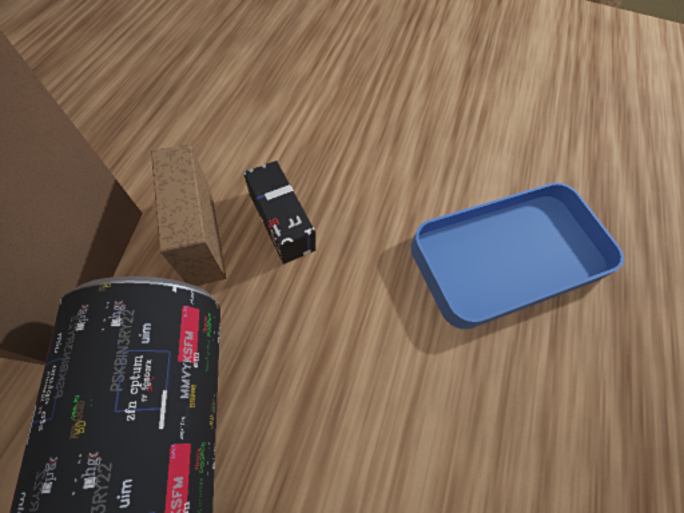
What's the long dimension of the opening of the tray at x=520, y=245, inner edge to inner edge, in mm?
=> 127
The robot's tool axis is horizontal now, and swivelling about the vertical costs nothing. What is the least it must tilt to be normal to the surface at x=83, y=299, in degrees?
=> 72
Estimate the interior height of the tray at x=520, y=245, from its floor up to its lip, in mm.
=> 14
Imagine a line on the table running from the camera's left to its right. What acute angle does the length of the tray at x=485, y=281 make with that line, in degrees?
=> 20
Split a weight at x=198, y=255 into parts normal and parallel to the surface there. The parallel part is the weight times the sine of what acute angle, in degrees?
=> 90
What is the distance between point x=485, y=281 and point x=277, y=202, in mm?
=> 149
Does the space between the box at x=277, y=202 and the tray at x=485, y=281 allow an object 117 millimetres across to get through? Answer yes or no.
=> No.
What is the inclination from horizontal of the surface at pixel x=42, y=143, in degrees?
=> 90
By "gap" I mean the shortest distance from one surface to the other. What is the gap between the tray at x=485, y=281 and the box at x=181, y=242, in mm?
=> 127
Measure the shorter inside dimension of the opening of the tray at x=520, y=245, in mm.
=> 71
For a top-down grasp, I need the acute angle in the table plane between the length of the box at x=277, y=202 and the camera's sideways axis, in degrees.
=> 63
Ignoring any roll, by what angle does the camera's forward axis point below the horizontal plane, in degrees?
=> 63
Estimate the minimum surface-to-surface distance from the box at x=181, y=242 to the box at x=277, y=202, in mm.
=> 26
